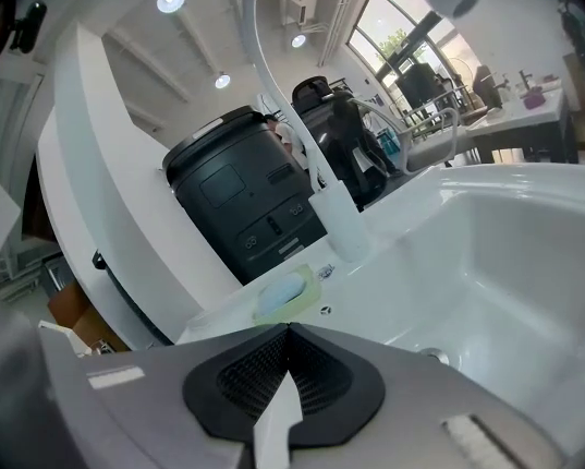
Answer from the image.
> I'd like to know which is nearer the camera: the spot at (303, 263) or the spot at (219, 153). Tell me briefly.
The spot at (303, 263) is closer.
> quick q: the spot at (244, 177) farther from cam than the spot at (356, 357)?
Yes
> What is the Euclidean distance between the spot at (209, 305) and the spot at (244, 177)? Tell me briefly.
That's roughly 48.0 cm.
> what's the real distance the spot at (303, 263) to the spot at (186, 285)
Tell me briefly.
Roughly 30.4 cm.
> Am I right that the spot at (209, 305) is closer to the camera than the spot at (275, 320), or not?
No
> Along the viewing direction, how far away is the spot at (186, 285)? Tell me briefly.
36.4 cm from the camera.
